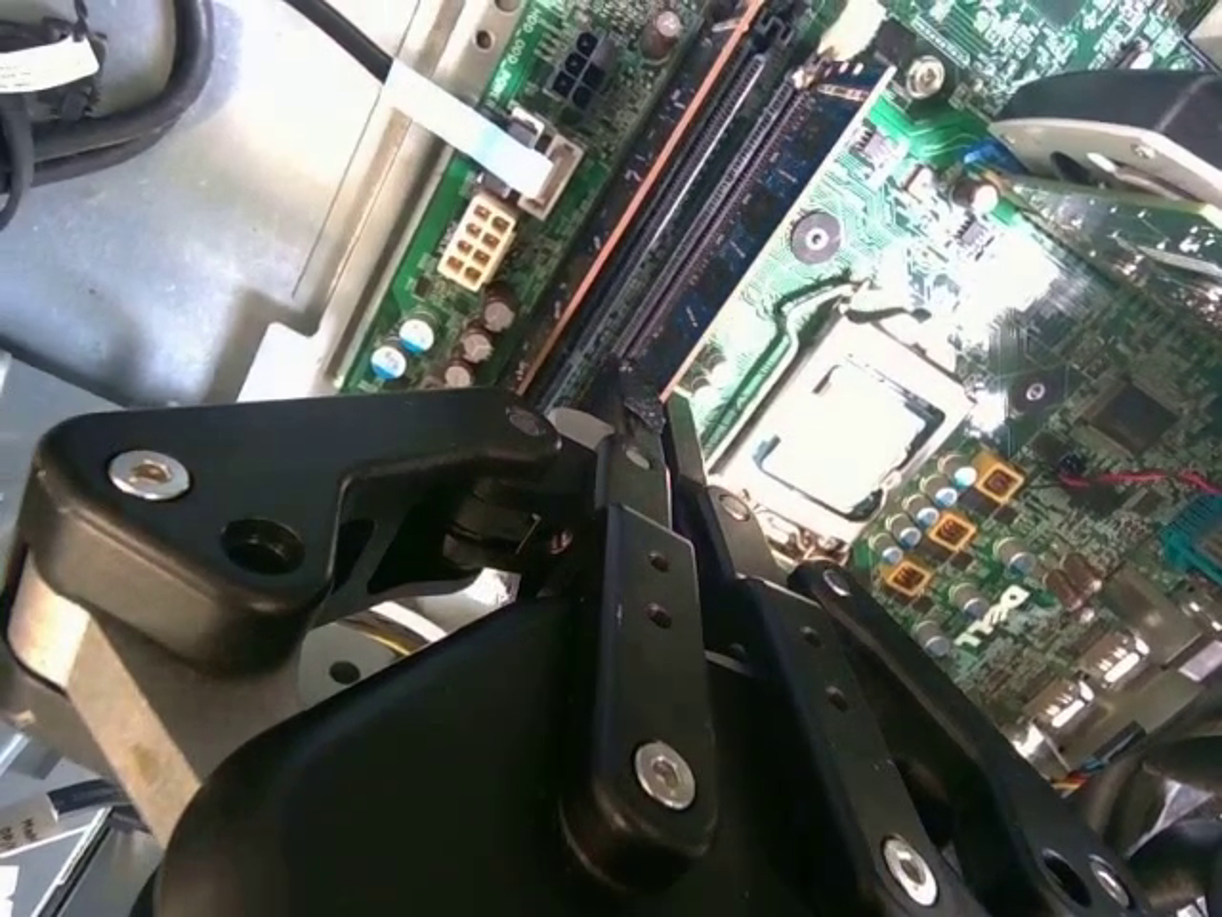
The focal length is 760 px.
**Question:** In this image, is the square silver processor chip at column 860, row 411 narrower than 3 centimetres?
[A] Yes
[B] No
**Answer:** B

